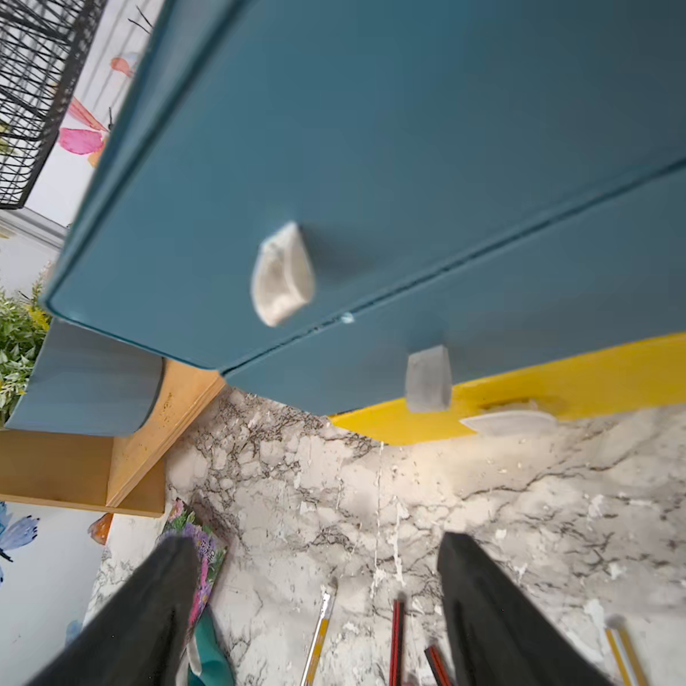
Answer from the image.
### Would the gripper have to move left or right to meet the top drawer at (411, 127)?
Right.

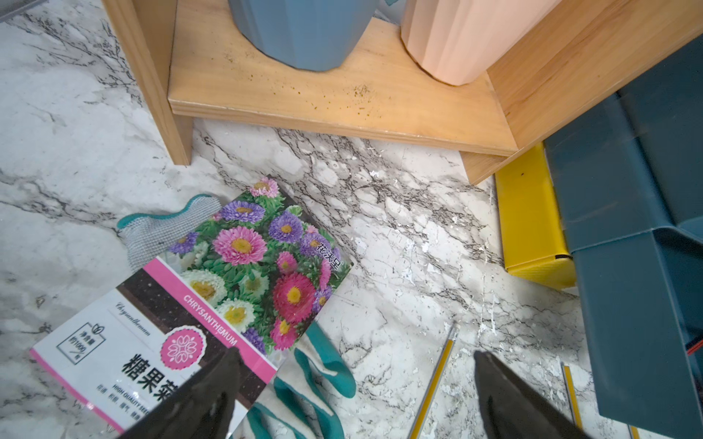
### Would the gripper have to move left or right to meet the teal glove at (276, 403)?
Left.

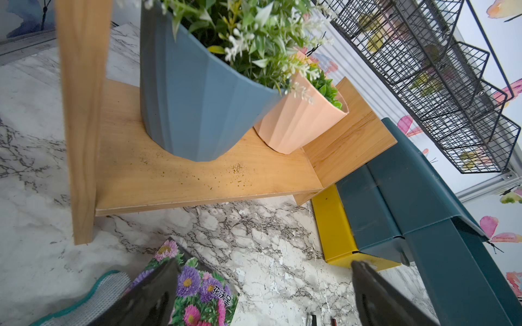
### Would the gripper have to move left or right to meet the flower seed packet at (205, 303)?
Left.

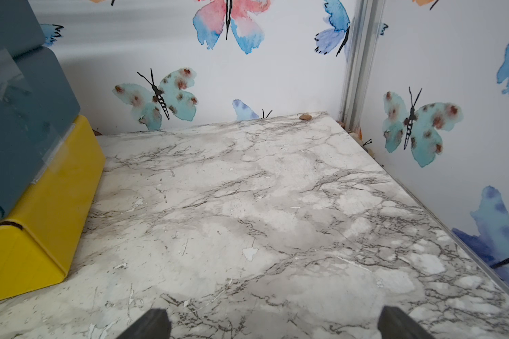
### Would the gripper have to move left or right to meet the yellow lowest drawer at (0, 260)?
Left.

